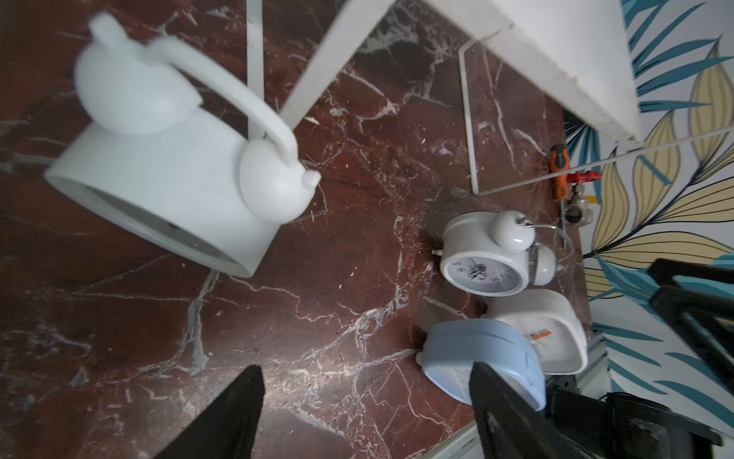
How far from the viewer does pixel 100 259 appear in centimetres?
14.0

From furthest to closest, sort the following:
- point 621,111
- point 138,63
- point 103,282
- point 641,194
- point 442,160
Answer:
point 641,194 > point 442,160 > point 621,111 > point 103,282 > point 138,63

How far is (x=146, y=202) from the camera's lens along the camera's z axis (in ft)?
0.282

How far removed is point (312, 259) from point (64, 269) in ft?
0.446

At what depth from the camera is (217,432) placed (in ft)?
0.218

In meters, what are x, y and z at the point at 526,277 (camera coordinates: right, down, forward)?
(0.147, 0.042, 0.235)

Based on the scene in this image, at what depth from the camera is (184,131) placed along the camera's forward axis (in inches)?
3.62

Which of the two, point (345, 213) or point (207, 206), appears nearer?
point (207, 206)

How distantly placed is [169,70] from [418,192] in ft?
0.796

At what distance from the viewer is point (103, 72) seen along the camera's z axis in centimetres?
7.9

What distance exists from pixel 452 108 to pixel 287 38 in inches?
8.88

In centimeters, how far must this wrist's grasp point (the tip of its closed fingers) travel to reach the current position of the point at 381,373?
15.9

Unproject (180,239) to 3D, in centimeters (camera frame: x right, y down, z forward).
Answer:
(-10.7, 0.6, 14.7)

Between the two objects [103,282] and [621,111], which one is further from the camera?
[621,111]

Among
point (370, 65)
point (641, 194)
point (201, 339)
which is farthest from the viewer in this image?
point (641, 194)

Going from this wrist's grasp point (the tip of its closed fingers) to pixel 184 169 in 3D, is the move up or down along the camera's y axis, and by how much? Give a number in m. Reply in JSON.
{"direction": "up", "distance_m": 0.070}

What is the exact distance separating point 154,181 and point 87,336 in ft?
0.363

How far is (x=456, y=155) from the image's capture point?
1.124 feet

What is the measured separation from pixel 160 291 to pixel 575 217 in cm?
64.7

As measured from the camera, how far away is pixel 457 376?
0.786 ft

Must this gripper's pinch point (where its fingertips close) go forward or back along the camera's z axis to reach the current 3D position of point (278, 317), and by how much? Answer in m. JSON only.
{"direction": "forward", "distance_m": 0.094}

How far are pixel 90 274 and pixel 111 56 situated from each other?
0.116m

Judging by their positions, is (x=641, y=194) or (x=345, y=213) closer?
(x=345, y=213)

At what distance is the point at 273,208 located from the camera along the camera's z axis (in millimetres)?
109

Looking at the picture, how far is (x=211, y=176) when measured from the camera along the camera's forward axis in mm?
96

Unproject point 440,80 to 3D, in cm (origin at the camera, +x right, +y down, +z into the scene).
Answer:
(10.0, -18.4, 34.3)

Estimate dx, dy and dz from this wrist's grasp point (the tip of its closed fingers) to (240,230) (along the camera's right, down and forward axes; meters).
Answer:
(-0.051, -0.050, 0.009)
